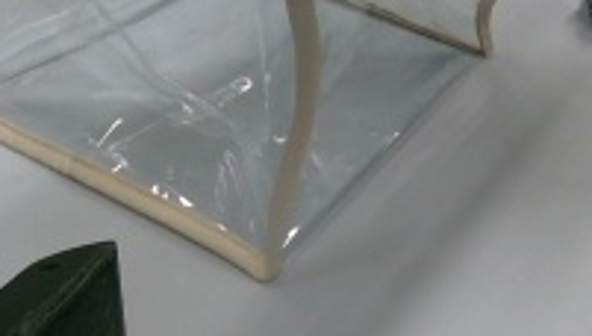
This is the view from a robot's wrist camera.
> Report the depth value at the point at (546, 184). (in cm) Answer in JSON.
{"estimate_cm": 33.1}
> What's the range from the camera to the point at (16, 228), in cm? Answer in JSON.
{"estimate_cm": 28.5}
> If you stretched a string from the point at (131, 231) straight to the point at (16, 228), how long would it be, in cm? Answer in JSON.
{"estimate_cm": 4.9}
> At what distance from the camera does the point at (107, 10) appear, in cm? Answer in JSON.
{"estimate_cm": 43.3}
> What's the straight distance from the point at (546, 184) over to the point at (428, 145), in cm? Answer in JSON.
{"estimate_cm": 6.6}
> Looking at this photo, what's the depth of the point at (428, 145), in cm? Answer in JSON.
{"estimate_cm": 34.9}
> Let me know the depth of the point at (131, 231). (in cm) Answer in JSON.
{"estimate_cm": 28.8}
> Report the depth value at the point at (502, 240). (in cm) Answer in JSON.
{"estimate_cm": 29.7}
